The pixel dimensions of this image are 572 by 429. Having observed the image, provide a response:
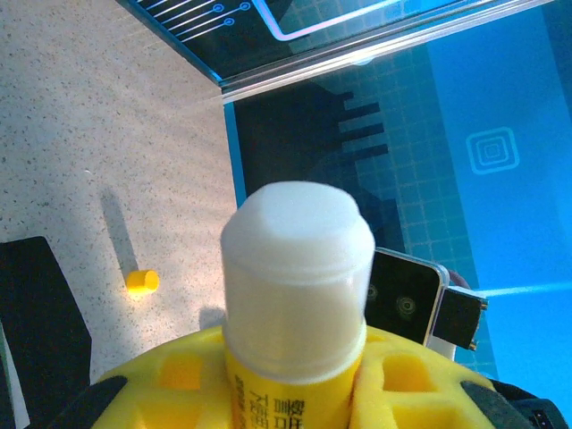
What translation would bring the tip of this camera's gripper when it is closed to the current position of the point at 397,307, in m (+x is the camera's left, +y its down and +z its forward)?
(-0.050, 0.009, 0.068)

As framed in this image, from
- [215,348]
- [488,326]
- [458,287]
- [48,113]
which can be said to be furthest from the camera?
[488,326]

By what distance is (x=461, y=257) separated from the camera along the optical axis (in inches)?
24.37

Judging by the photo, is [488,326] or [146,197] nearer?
[146,197]

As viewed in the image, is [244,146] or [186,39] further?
[244,146]

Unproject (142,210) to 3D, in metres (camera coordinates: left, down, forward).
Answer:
(0.176, -0.004, 0.425)

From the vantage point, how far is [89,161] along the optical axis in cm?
36.2

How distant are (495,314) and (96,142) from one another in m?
0.658

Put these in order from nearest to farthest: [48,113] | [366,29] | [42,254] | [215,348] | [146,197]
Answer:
[215,348] → [42,254] → [48,113] → [146,197] → [366,29]

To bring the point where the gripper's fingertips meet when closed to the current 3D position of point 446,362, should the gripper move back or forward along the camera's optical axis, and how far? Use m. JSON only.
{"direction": "back", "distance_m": 0.024}

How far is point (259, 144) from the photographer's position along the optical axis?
0.766 meters

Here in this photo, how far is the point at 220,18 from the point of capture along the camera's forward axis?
1.895 ft

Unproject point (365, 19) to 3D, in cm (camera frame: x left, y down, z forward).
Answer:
(-14.5, -35.7, 63.3)

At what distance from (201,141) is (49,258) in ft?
1.147

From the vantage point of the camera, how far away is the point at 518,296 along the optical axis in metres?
0.585

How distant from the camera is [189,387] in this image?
0.072m

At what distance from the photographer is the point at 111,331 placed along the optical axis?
13.69 inches

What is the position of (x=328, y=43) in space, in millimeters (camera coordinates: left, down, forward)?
(-85, -339, 688)

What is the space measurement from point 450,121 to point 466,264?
26.5 cm

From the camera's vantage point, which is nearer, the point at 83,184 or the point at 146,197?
the point at 83,184

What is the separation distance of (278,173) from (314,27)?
0.288m

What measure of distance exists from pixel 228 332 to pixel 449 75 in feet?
2.384

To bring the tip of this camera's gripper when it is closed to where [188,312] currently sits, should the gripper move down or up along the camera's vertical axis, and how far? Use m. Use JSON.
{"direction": "down", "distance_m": 0.099}

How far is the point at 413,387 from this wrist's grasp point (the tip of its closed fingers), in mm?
33

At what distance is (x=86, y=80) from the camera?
37.7 cm

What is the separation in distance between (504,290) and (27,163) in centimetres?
69.2

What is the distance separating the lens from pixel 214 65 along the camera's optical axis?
2.323ft
